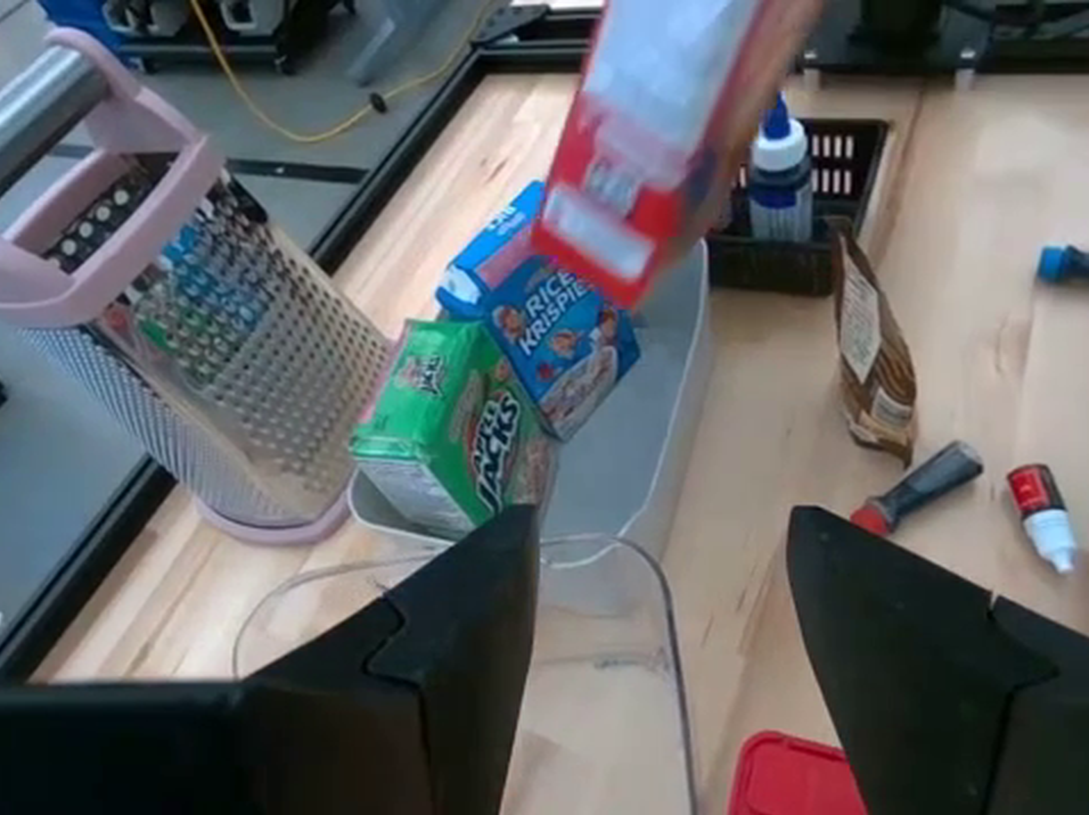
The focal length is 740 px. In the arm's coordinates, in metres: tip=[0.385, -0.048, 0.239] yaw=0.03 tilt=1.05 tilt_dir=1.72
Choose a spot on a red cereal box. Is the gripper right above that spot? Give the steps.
Red cereal box: pixel (689, 64)
Where the gripper would land: (739, 799)
Error right in the picture ~ 0.014 m (measured in the arm's xy plane; from this camera angle, the point appears left of the landing spot)
Error up in the picture ~ 0.147 m
Picture right, in the arm's axes = (cos(yaw), sin(yaw)) = (cos(0.03), sin(0.03)) = (1.000, 0.030)
Picture up, in the arm's axes = (-sin(yaw), cos(yaw)) = (-0.030, 1.000)
Move = error right * picture right + error up * picture up = 0.014 * (1.000, 0.030) + 0.147 * (-0.030, 1.000) = (0.010, 0.147) m
New position = tip + move = (0.385, -0.048) + (0.010, 0.147) = (0.395, 0.099) m
Length of the move = sqrt(0.010**2 + 0.147**2) = 0.147 m
Lined up (within 0.02 m)? 0.147 >= 0.02, so no
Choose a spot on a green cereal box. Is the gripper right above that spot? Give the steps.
Green cereal box: pixel (449, 442)
Where the gripper would land: (739, 799)
Error right in the picture ~ -0.102 m
Error up in the picture ~ 0.133 m
Picture right, in the arm's axes = (cos(yaw), sin(yaw)) = (cos(0.03), sin(0.03)) = (1.000, 0.030)
Picture up, in the arm's axes = (-sin(yaw), cos(yaw)) = (-0.030, 1.000)
Move = error right * picture right + error up * picture up = -0.102 * (1.000, 0.030) + 0.133 * (-0.030, 1.000) = (-0.106, 0.130) m
New position = tip + move = (0.385, -0.048) + (-0.106, 0.130) = (0.279, 0.082) m
Length of the move = sqrt((-0.106)**2 + 0.130**2) = 0.168 m
Lined up (within 0.02 m)? 0.168 >= 0.02, so no
